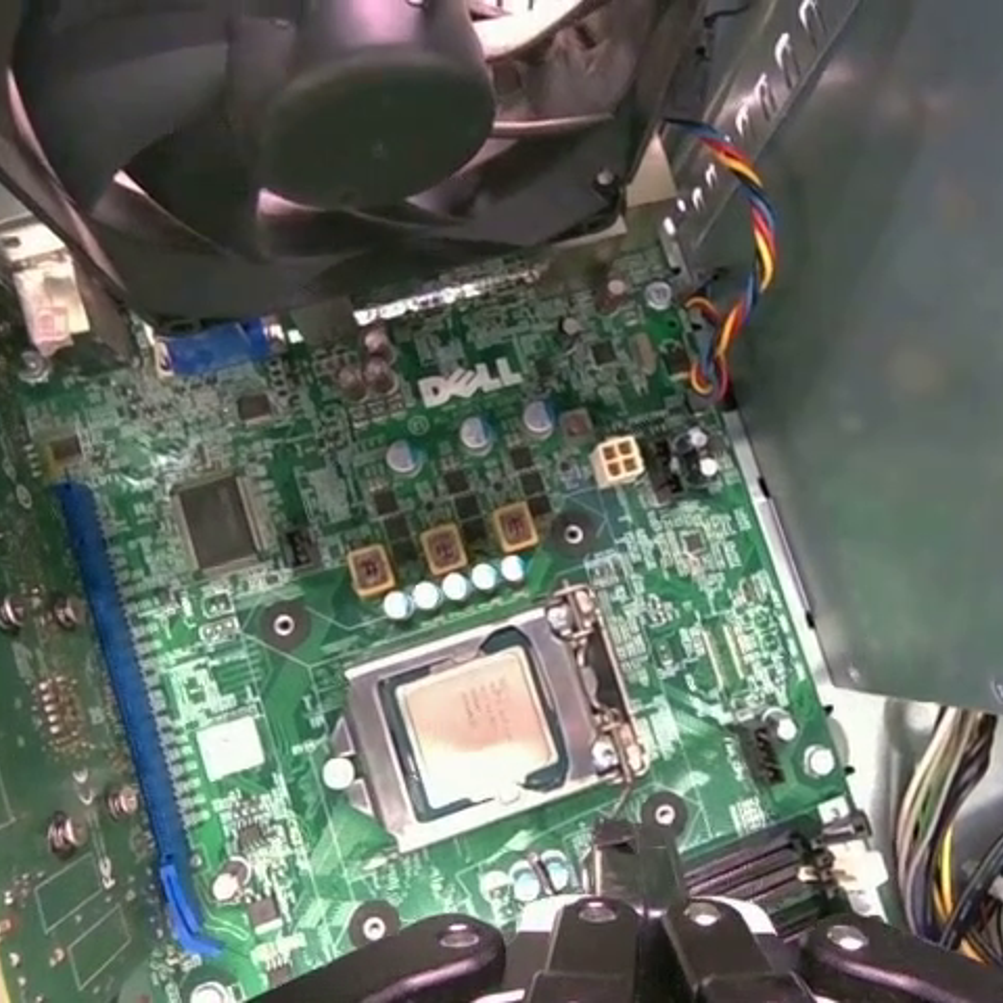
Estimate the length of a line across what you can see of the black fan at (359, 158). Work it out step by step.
Real span ≈ 9.3 cm
Edge pixels: (47, 158), (638, 158)
Span in pixels = 638 - 47 = 591 px
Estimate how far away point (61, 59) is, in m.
0.100
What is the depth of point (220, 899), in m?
0.186
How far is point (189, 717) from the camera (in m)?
0.196
